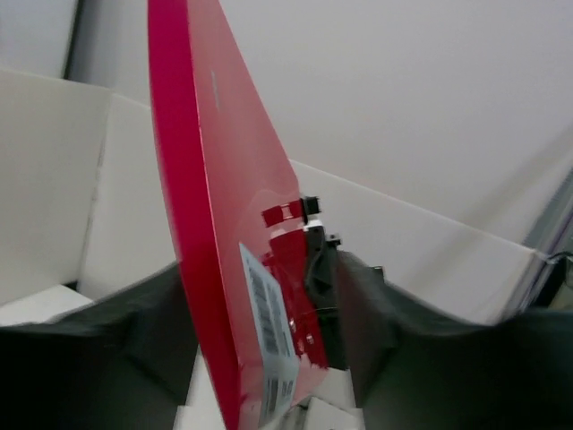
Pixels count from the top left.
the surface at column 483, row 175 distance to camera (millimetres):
727
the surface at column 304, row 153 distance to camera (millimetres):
806
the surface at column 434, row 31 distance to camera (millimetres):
703
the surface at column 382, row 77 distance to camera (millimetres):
740
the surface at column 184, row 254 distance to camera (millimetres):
84
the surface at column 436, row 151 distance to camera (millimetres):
741
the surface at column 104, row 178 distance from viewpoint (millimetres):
938
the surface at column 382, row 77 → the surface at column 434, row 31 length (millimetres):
129
